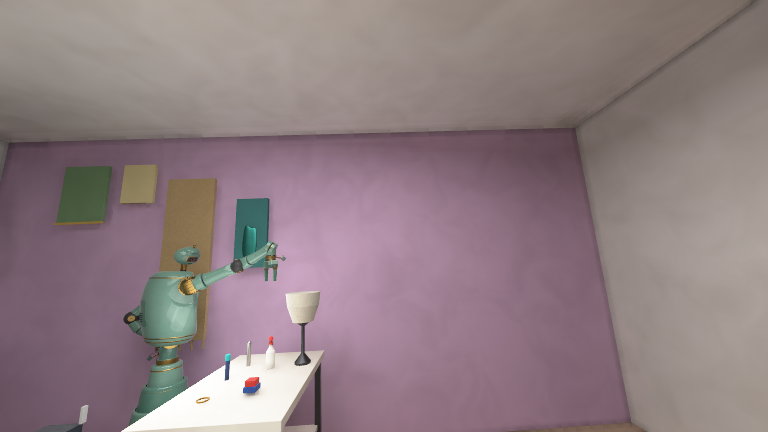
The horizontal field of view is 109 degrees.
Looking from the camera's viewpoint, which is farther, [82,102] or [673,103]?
[82,102]

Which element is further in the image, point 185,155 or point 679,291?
point 185,155

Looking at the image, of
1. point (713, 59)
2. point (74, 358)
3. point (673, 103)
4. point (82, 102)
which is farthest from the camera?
point (74, 358)

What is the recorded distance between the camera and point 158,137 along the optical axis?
258.2 cm

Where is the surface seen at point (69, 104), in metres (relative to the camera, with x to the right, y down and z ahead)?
(-2.328, -0.825, 2.046)

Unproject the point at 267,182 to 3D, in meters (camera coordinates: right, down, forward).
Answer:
(-1.078, -0.310, 2.558)

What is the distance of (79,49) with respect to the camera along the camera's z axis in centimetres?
156.9

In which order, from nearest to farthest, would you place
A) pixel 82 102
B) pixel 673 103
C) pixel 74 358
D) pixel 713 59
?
pixel 713 59, pixel 673 103, pixel 82 102, pixel 74 358

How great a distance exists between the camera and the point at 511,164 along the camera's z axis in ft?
8.78

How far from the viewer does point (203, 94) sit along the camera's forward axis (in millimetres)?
2005

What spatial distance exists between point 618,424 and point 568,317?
88.5 centimetres

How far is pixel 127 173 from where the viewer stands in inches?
96.37

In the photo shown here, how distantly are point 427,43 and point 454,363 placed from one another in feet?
7.82

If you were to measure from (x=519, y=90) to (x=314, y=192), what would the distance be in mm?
1896

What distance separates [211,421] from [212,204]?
1.80m

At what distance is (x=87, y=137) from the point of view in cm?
252.2

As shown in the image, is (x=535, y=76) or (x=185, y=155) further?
(x=185, y=155)

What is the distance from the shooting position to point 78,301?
230.9cm

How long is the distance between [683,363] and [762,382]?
0.40 metres

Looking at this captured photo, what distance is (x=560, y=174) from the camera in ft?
8.77

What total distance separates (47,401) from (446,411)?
10.322 ft

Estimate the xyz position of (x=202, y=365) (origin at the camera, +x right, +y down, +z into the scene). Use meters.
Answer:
(-1.477, 1.217, 2.249)

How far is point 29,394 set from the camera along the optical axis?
2168mm
